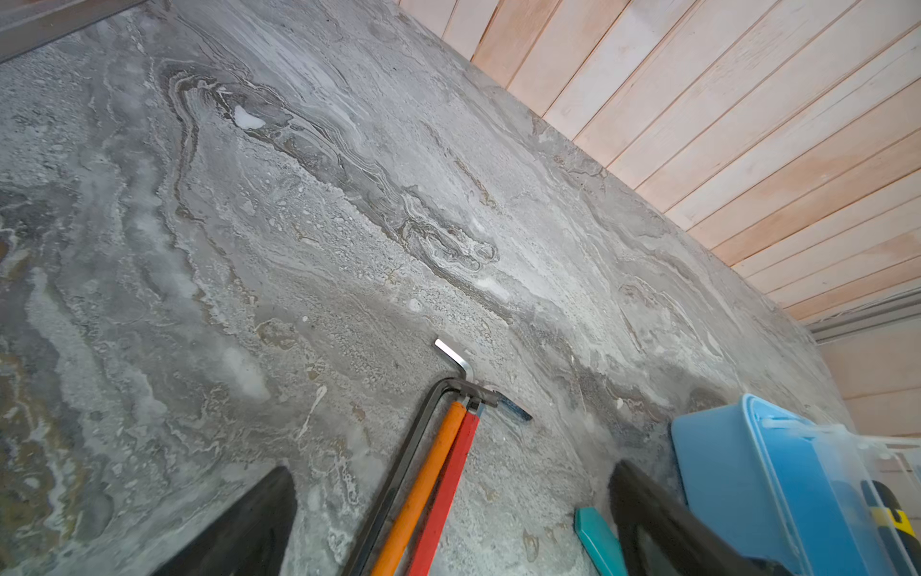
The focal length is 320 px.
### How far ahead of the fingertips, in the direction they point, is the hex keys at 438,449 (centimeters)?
7.8 cm

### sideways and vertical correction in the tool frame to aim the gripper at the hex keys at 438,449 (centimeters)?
0.7 cm to the left / 8.1 cm down

